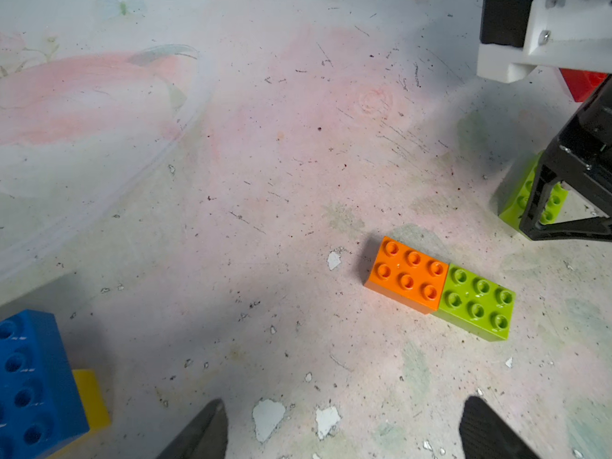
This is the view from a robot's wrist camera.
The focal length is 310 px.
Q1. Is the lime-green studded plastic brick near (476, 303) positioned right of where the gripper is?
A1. yep

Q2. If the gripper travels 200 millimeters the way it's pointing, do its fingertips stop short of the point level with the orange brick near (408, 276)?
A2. nope

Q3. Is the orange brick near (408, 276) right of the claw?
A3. yep

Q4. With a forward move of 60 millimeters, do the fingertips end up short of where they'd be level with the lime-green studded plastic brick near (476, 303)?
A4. yep

